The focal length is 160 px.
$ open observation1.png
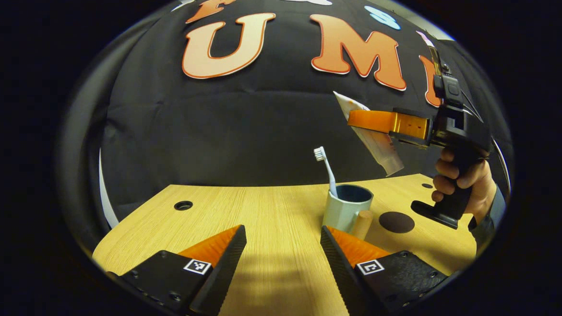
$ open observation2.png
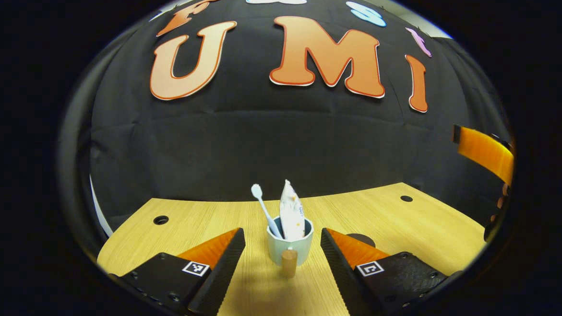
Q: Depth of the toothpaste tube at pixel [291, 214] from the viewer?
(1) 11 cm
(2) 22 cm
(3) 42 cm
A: (2) 22 cm
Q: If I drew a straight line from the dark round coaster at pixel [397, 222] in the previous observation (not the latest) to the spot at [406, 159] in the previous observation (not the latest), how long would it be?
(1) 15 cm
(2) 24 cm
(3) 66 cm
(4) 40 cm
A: (4) 40 cm
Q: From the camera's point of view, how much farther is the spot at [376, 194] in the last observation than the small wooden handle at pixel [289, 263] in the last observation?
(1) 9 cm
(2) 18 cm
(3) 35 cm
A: (3) 35 cm
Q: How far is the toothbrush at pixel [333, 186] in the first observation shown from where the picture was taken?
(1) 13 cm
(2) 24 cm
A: (2) 24 cm
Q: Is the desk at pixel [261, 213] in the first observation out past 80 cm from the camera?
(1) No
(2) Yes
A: (1) No
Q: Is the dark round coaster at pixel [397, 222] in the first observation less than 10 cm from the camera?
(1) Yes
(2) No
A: (2) No
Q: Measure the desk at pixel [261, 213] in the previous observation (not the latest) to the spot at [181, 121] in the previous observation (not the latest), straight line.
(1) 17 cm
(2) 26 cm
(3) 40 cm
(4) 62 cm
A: (3) 40 cm
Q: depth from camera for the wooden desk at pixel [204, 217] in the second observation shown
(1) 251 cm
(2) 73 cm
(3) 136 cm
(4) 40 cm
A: (4) 40 cm
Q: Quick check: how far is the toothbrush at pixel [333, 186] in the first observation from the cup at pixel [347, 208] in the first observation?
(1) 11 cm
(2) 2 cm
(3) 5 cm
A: (3) 5 cm
